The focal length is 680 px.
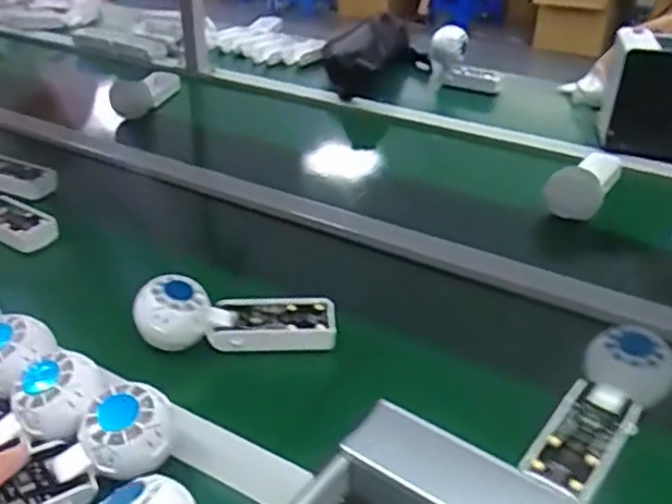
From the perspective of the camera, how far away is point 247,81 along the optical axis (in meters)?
1.296

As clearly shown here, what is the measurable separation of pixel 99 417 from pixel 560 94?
1.003 m

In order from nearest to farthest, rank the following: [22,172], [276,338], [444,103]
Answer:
[276,338]
[22,172]
[444,103]

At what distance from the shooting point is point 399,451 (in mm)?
315

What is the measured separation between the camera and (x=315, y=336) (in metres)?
0.596

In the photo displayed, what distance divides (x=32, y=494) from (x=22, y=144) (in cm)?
72.8

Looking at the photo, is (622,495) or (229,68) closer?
(622,495)

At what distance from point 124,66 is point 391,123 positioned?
63.9 cm

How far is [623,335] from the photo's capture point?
0.539 meters

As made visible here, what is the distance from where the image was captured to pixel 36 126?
3.389 ft

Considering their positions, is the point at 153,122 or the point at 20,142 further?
the point at 153,122

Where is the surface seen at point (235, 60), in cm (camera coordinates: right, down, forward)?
(-19.2, -36.5, 129.7)

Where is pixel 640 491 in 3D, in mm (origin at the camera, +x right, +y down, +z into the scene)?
(203, 159, 458)

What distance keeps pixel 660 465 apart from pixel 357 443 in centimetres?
28.5

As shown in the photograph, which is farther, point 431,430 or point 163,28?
point 163,28

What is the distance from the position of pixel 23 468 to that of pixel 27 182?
49.8 centimetres

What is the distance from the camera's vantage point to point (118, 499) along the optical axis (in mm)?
401

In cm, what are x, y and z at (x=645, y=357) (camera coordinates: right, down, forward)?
(23.6, 8.0, 52.5)

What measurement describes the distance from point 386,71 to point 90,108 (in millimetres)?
785

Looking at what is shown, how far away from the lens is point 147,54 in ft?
4.481

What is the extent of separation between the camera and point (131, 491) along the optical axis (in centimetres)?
40.1

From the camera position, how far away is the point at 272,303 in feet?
2.030

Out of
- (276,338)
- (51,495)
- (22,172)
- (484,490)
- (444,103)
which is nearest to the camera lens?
(484,490)
